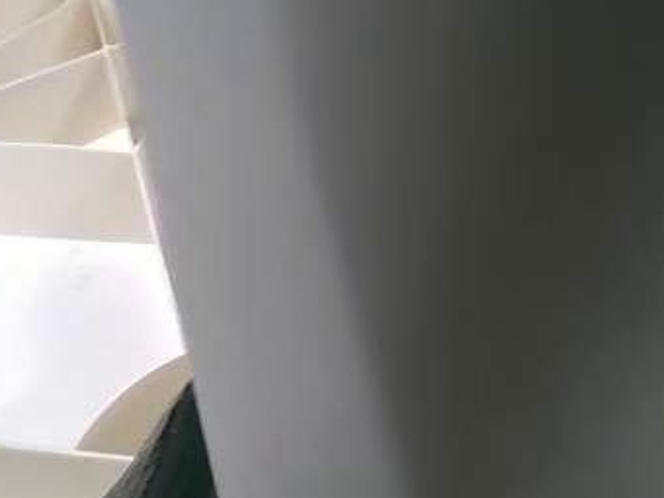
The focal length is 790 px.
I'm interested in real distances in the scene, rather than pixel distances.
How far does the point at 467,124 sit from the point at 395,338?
17 mm

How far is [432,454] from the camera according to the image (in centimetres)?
5.9

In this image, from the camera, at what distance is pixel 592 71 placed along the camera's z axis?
0.159 feet

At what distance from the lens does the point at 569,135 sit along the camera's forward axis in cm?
5.0

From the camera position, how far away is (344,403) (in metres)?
0.061

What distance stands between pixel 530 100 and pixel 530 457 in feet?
0.086

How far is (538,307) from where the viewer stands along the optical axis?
54 millimetres

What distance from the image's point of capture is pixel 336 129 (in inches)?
2.19

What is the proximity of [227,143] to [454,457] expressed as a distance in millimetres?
28

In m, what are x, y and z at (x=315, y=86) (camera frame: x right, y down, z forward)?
(-0.001, -0.011, 0.055)

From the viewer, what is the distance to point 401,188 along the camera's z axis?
0.055 m

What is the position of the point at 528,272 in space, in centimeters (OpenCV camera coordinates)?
(1.3, 0.2, 5.3)

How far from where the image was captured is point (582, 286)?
0.174ft

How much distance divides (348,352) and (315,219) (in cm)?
1.1

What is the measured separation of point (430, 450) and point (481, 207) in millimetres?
19

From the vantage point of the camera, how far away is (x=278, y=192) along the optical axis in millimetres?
57

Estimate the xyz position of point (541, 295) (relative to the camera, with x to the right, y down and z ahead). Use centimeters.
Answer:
(1.4, 0.3, 5.4)
